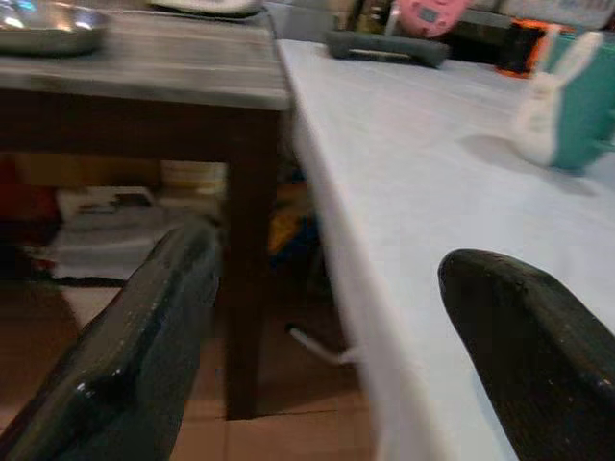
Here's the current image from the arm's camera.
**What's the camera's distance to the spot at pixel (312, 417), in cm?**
The depth is 85.7 centimeters.

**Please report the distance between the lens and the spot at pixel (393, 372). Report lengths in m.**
Estimated at 0.156 meters.

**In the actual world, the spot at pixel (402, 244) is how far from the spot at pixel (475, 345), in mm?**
About 125 millimeters.

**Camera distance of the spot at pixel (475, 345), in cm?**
It's about 8.7 centimeters away.

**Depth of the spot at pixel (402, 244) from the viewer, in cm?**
The spot at pixel (402, 244) sits about 21.0 centimeters away.

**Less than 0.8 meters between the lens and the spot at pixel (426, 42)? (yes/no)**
Yes

